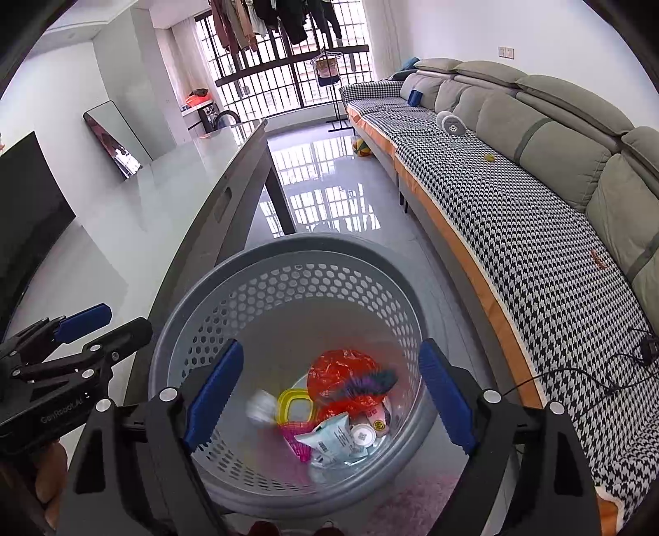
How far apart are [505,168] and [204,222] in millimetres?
1080

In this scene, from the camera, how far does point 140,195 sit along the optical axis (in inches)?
19.82

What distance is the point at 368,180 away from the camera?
1724 mm

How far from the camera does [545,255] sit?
18.95 inches

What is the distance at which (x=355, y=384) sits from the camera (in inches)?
12.36

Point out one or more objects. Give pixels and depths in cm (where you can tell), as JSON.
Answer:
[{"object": "yellow lid", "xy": [295, 406], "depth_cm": 37.3}, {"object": "black cable", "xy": [647, 349]}, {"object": "blurred purple-teal tuft", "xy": [371, 382], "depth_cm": 31.4}, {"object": "white wrapper", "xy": [334, 439], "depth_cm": 27.1}, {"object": "grey perforated basket", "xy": [181, 330], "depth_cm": 23.1}, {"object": "orange-red plastic bag", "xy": [334, 367], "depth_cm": 33.5}]

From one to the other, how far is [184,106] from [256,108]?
1.15 m

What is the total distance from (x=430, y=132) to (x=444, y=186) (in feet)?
2.06

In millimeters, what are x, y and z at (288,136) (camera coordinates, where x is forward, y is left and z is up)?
(2948, 555, 1922)

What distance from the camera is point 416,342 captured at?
0.623ft

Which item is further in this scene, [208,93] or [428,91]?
[208,93]

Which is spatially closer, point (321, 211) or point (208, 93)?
point (321, 211)

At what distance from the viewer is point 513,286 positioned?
46.5 centimetres

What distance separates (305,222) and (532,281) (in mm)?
1284

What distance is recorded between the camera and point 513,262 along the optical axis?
0.48 m

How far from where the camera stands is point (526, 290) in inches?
17.18

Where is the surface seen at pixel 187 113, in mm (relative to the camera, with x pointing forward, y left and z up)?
(2011, 1585, 1863)

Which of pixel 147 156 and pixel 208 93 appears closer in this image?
pixel 147 156
